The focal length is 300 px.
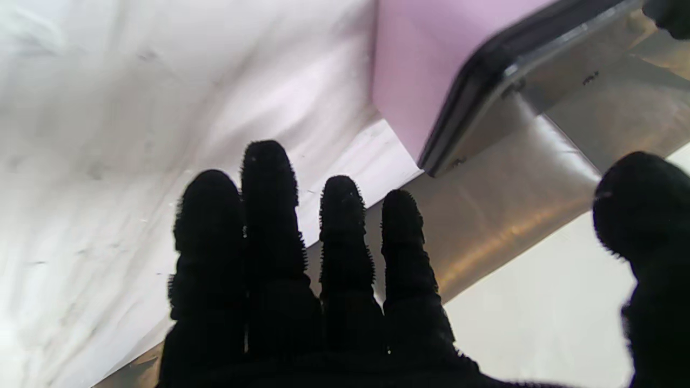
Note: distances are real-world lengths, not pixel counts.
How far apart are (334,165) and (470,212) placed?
275mm

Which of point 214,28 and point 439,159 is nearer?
point 214,28

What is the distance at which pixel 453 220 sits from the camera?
454mm

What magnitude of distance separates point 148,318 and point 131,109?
0.321 metres

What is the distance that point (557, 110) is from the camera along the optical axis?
1.627 ft

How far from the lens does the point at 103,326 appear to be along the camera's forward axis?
29.0 centimetres

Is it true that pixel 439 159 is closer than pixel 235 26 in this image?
No

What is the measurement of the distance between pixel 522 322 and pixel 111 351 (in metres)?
0.536

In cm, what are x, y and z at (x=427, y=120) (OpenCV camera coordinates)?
(4.4, -3.9, 15.7)

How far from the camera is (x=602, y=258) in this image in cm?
41.2

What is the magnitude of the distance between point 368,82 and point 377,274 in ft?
1.045

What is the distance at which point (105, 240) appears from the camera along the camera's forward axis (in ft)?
0.592

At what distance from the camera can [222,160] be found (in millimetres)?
181

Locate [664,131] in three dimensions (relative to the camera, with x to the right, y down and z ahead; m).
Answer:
(0.509, -0.099, 0.462)

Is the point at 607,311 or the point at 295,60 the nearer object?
the point at 295,60

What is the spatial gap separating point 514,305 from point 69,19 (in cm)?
49.4

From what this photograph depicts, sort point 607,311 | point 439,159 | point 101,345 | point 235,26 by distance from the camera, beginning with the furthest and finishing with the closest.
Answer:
point 607,311 → point 101,345 → point 439,159 → point 235,26

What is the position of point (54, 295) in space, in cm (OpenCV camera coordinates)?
(-20.0, 7.0, 19.9)

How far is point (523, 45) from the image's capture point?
4.31 inches

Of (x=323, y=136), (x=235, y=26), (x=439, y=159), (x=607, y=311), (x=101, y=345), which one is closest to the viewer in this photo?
(x=235, y=26)

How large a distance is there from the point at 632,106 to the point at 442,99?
0.564m

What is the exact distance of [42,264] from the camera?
16.7 cm

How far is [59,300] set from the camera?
20.6cm
